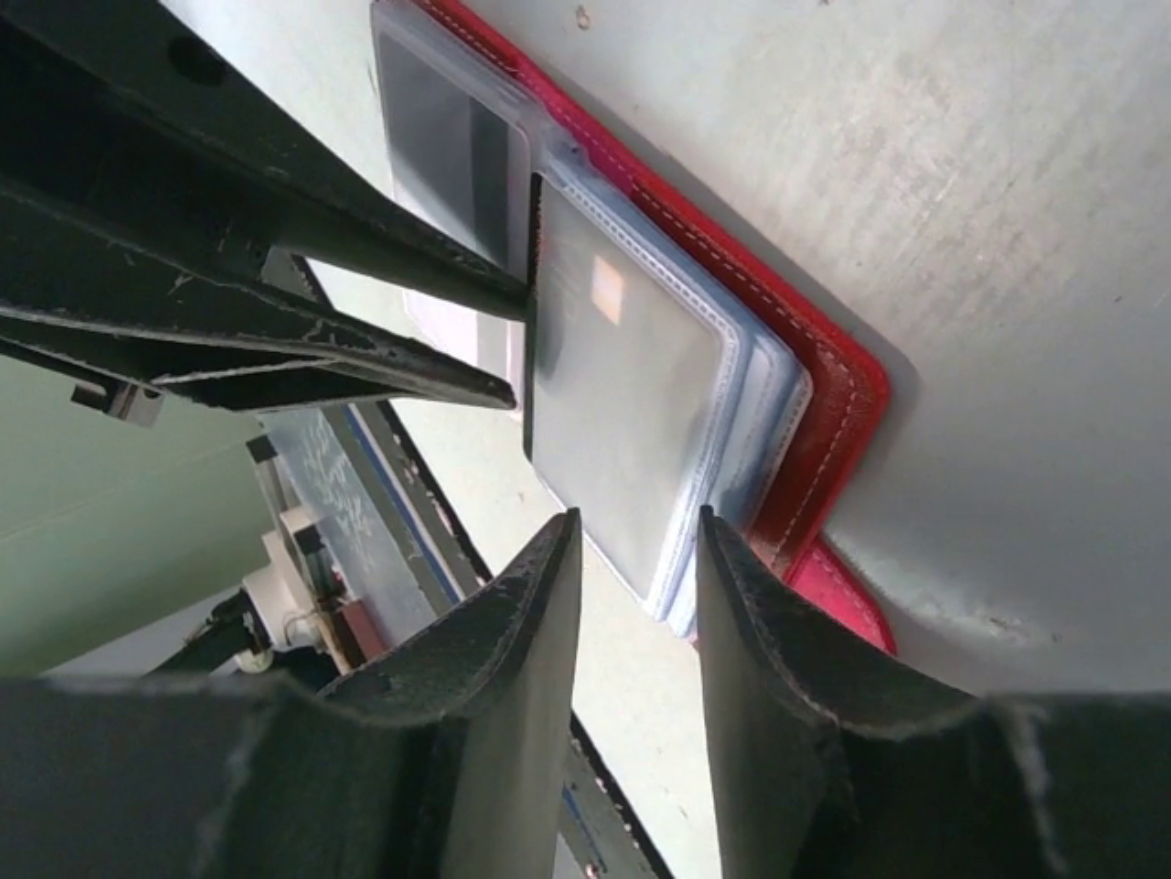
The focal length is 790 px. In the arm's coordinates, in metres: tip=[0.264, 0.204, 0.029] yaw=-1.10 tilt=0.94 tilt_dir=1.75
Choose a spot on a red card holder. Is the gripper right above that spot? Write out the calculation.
Red card holder: pixel (851, 389)
Spot straight below the gripper: (676, 508)
Error right in the image ≈ 0.028 m
Error up in the image ≈ 0.040 m
Image right, in the arm's axes = (cos(yaw), sin(yaw)) = (cos(-1.10), sin(-1.10)) = (0.454, -0.891)
Image up, in the arm's axes = (-sin(yaw), cos(yaw)) = (0.891, 0.454)
Move = error right × image right + error up × image up = 0.028 × (0.454, -0.891) + 0.040 × (0.891, 0.454) = (0.048, -0.007) m
Goal = tip + move = (0.264, 0.204) + (0.048, -0.007) = (0.312, 0.197) m
Length of the move = √(0.048² + (-0.007)²) = 0.049 m
Lined up (within 0.02 m)? 0.049 ≥ 0.02, so no
